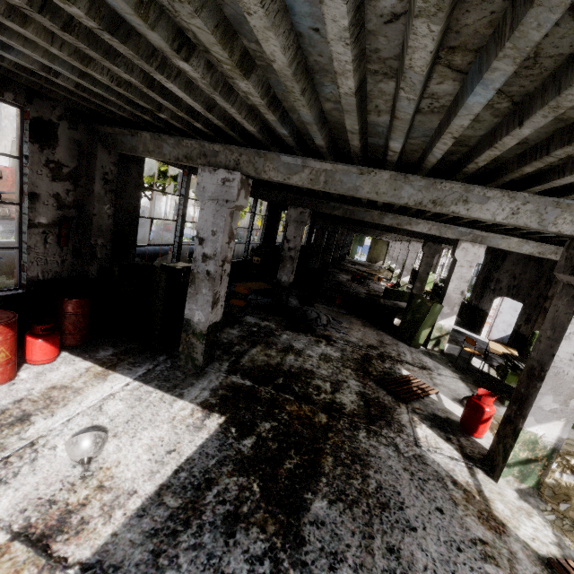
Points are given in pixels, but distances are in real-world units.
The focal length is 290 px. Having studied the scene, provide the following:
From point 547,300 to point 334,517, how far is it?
33.4 feet

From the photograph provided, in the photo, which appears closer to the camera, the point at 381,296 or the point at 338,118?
the point at 338,118

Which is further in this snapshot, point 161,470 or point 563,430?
point 563,430

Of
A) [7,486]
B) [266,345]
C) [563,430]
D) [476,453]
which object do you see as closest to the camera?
[7,486]

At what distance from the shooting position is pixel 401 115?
2.78 metres

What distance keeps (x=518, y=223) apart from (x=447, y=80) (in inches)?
109

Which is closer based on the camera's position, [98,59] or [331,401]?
[98,59]

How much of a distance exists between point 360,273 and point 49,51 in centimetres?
2739

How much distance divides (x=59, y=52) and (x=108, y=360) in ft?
15.7

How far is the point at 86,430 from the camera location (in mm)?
3924

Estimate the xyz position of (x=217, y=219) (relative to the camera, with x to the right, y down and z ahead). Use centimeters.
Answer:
(-126, -123, 522)

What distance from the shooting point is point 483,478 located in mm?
4648

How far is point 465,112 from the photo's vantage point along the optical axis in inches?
97.0

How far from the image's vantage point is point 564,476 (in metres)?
4.74

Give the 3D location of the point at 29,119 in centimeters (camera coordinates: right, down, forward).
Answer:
(-428, -278, 476)

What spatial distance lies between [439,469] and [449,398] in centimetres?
286

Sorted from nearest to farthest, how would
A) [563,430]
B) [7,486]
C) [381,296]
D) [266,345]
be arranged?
[7,486]
[563,430]
[266,345]
[381,296]

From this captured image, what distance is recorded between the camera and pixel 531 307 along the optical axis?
415 inches

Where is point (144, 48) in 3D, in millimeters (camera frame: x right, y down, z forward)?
(-1378, -2308, 2781)

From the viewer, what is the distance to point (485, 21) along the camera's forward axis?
171 centimetres

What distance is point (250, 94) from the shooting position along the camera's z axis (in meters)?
3.07

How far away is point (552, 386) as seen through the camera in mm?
4172

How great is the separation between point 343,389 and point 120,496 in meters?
4.45
